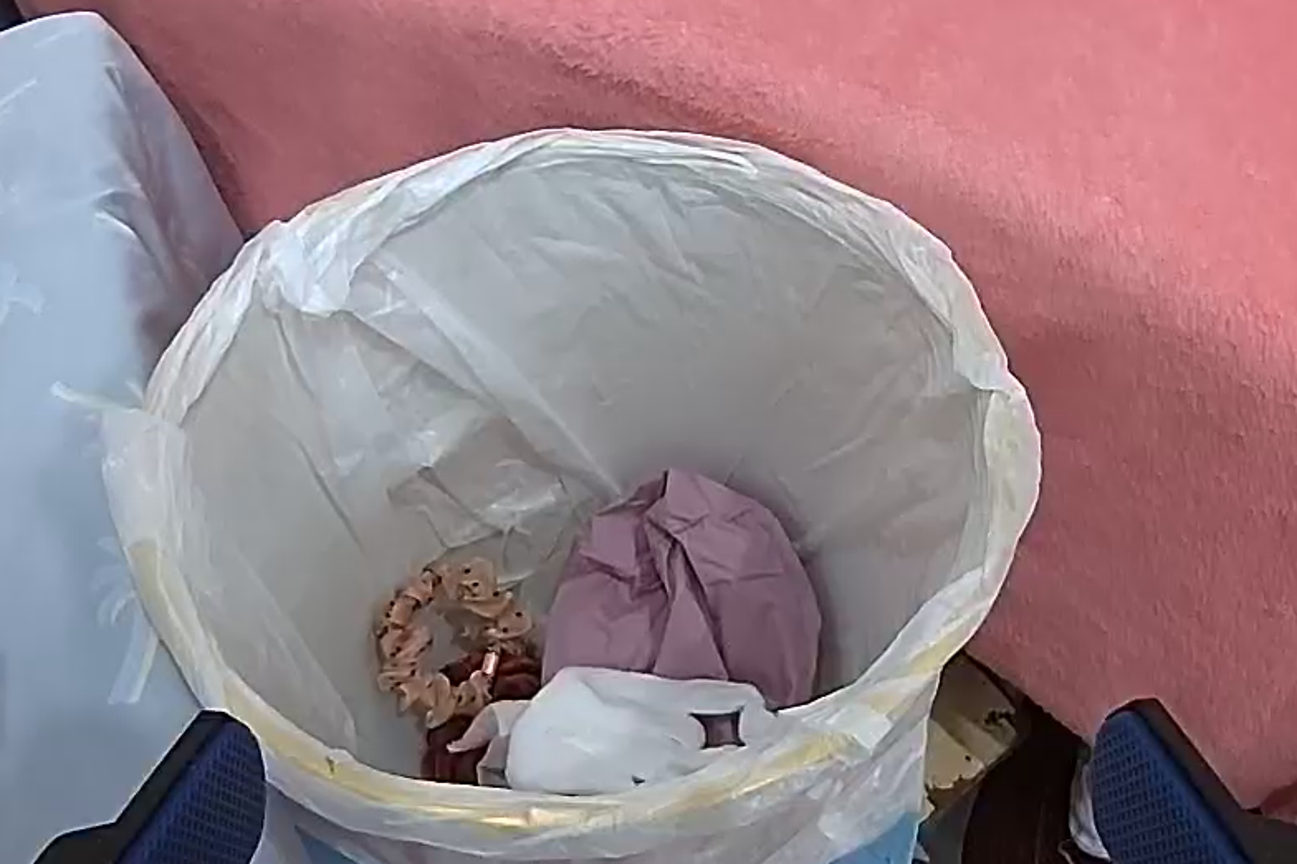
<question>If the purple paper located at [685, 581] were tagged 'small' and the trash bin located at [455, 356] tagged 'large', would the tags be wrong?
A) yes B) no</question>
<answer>B) no</answer>
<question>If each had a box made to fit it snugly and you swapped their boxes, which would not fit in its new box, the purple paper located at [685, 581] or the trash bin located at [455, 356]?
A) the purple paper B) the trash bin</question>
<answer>B) the trash bin</answer>
